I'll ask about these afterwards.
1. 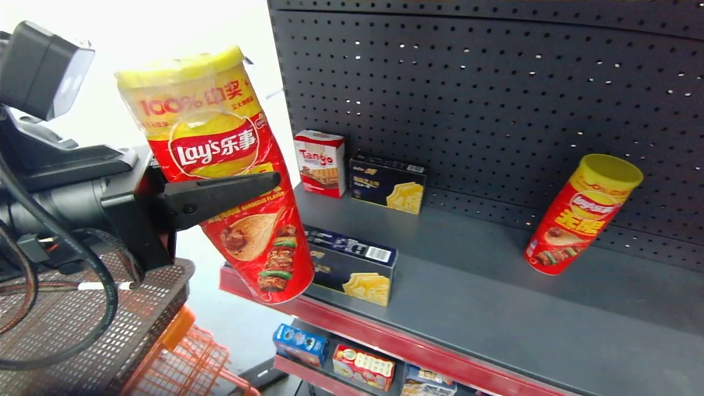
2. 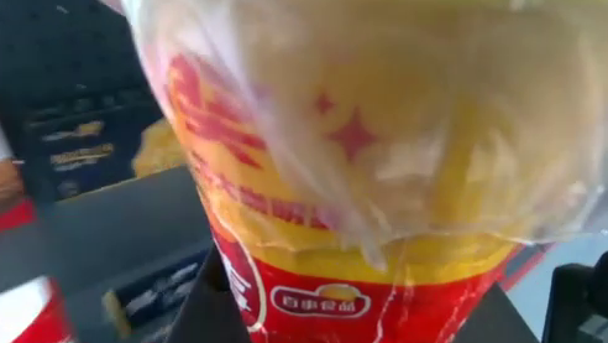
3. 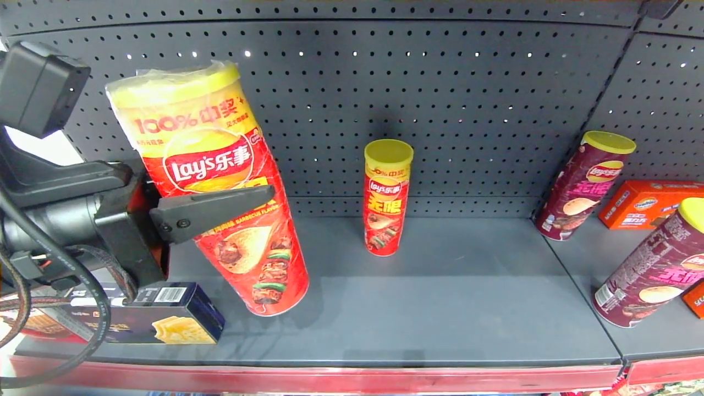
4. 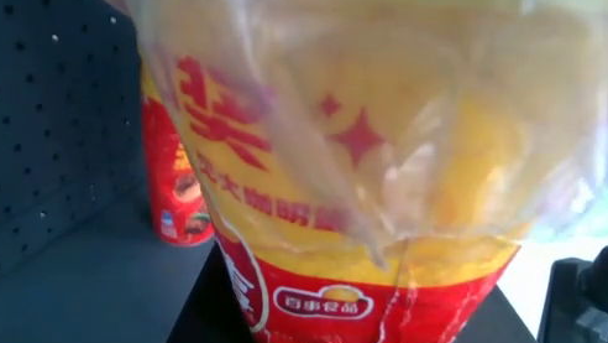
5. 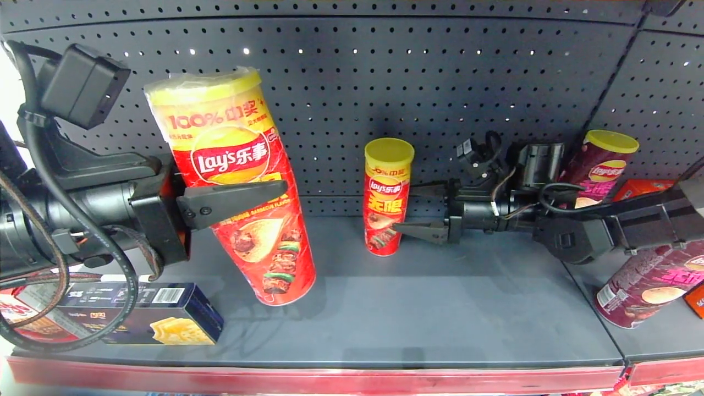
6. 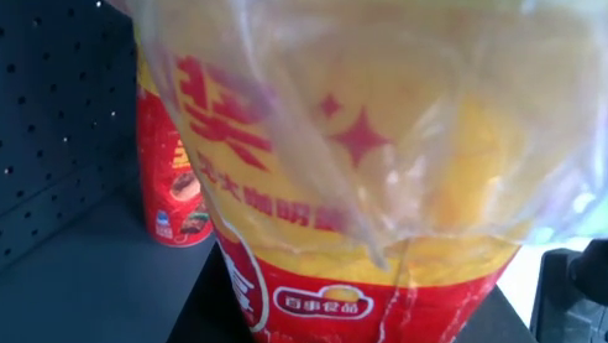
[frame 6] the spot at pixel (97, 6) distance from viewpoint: 12.2 inches.
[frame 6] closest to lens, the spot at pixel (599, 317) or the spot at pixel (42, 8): The spot at pixel (42, 8).
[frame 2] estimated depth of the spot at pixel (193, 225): 16.8 inches.
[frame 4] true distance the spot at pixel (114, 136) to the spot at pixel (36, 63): 4.1 inches.
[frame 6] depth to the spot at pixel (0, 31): 10.3 inches.
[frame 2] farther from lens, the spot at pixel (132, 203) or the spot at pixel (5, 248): The spot at pixel (132, 203).
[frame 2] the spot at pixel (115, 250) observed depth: 14.9 inches.
